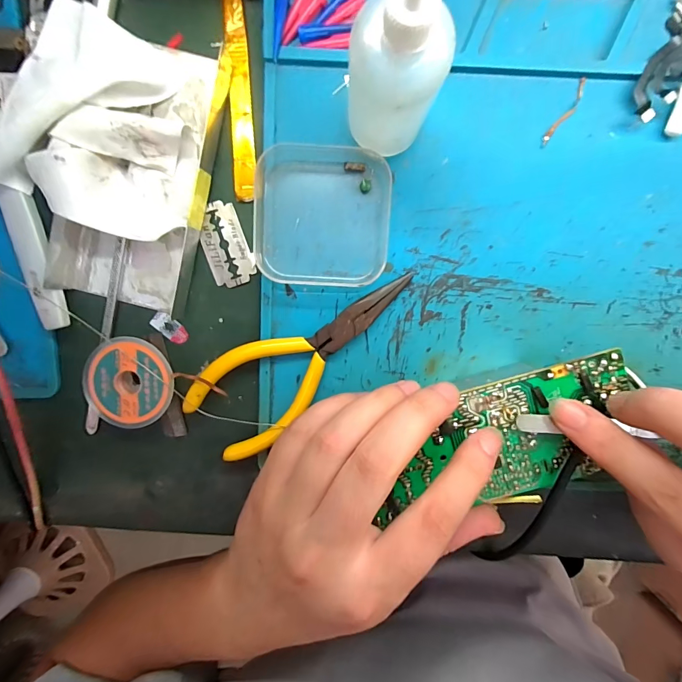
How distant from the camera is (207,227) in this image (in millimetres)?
183

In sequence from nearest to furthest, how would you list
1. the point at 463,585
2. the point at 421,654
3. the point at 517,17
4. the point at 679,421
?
the point at 679,421, the point at 517,17, the point at 421,654, the point at 463,585

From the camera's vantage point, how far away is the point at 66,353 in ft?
0.649

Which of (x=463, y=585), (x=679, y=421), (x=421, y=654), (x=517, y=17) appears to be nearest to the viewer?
(x=679, y=421)

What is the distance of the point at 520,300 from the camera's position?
0.613 ft

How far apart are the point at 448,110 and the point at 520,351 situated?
12.5cm

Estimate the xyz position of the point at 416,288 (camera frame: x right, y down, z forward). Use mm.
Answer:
(39, -27, 187)

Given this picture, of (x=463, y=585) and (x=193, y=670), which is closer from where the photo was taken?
(x=193, y=670)

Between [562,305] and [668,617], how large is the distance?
1287 mm

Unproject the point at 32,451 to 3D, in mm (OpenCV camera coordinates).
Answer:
(-158, 56, 190)

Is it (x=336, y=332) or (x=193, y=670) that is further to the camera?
(x=193, y=670)

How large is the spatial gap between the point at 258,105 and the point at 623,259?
197 mm

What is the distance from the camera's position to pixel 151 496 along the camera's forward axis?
210 millimetres

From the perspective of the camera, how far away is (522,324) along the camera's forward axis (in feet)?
0.620

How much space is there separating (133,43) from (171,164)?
0.051 m

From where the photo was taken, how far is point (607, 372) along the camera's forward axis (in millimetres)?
169

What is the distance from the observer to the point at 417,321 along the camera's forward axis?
189 millimetres

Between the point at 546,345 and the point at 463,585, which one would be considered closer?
the point at 546,345

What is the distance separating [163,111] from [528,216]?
0.186m

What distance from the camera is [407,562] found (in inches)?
5.66

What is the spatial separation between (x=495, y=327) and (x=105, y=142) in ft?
0.672

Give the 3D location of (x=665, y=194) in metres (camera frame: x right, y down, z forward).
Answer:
(0.161, -0.073, 0.177)

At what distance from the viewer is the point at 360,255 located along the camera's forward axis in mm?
186
